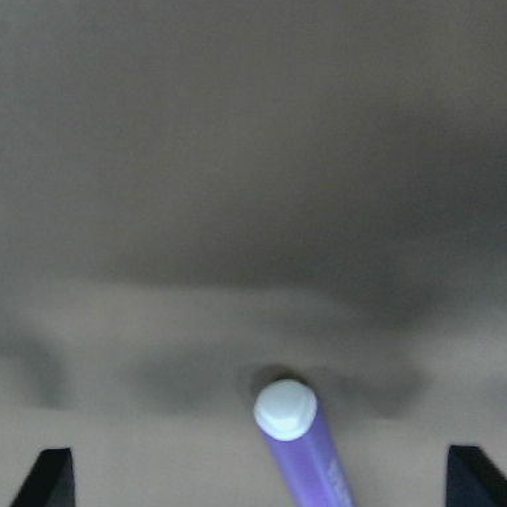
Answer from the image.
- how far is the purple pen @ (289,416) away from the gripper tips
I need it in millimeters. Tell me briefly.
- From the fingertips, the distance to the purple pen @ (289,416) comes to 24 millimeters.
